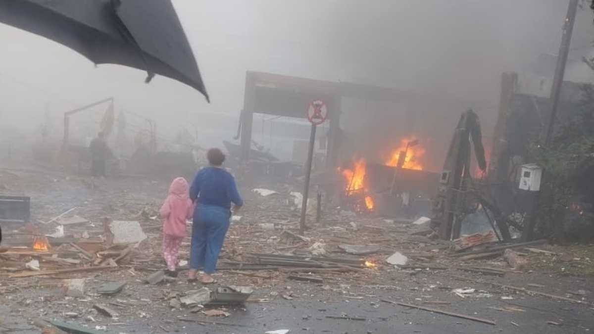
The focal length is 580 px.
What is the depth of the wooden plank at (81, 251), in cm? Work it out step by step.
Edge pixels: (70, 242), (92, 260)
Physical size: about 38.6 cm
Size in pixels = sqrt((92 - 70)^2 + (260 - 242)^2) = 28 px
Depth = focal length * physical size / size in pixels = 580 * 38.6 / 28 = 799.6 cm
